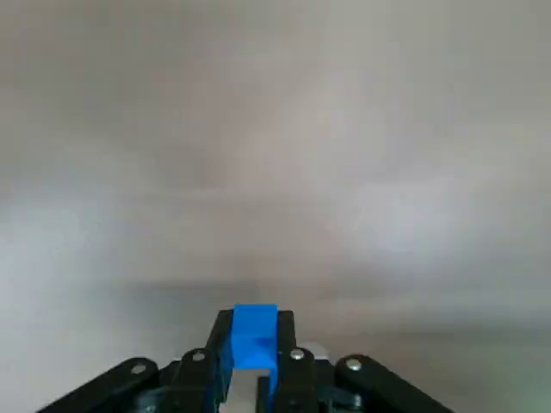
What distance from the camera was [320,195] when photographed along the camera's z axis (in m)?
0.218

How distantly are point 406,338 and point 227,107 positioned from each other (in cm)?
22.5

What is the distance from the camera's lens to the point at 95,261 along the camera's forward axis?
9.19 inches

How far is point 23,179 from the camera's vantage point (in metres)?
0.207

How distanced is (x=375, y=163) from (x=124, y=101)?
155mm

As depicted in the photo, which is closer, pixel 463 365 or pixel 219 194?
pixel 219 194

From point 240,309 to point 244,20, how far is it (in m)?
0.146

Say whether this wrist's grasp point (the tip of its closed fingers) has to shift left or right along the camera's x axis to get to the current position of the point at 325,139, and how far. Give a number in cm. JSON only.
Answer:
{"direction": "right", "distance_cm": 3.8}

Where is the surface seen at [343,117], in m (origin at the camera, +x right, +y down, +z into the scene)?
(0.040, -0.054, 0.197)

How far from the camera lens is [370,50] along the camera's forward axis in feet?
0.598

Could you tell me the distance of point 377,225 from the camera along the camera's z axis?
0.228 metres

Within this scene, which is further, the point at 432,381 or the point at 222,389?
the point at 432,381

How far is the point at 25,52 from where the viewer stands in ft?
0.585

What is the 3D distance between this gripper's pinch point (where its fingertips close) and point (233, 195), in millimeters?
90

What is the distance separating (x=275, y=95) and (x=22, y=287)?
227 millimetres

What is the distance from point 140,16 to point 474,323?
312 millimetres

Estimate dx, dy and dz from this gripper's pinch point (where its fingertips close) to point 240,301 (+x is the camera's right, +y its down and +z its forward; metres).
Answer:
(-0.019, 0.016, 0.096)

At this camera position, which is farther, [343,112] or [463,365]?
[463,365]

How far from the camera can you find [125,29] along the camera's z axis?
0.574ft

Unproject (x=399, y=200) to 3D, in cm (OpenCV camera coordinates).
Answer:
(8.2, -0.5, 22.1)

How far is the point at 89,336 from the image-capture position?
0.261 m

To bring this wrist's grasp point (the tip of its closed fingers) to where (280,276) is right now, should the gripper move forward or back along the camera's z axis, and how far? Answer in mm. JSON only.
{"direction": "forward", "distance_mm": 88}

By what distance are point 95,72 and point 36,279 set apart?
156mm

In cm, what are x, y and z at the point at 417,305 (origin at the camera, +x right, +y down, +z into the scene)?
(10.8, 7.5, 25.6)

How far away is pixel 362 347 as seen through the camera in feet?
0.892

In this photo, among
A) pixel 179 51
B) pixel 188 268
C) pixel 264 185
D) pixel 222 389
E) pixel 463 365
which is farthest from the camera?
pixel 463 365

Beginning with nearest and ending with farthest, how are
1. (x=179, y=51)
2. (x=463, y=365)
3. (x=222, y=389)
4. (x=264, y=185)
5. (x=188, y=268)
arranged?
(x=222, y=389) → (x=179, y=51) → (x=264, y=185) → (x=188, y=268) → (x=463, y=365)
